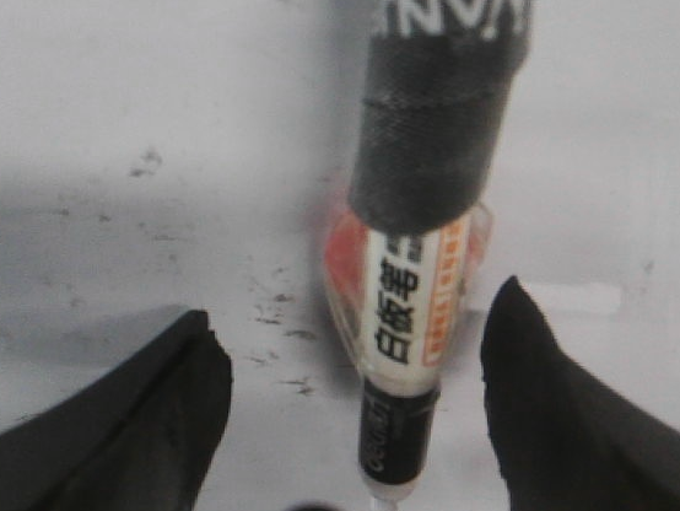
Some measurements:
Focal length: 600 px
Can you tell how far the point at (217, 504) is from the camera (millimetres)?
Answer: 179
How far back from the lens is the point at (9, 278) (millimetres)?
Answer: 130
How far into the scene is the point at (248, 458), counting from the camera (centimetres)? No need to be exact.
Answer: 17
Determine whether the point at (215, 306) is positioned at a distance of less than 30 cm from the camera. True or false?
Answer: True
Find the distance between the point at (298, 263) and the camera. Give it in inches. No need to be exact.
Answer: 5
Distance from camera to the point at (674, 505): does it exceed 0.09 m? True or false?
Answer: False
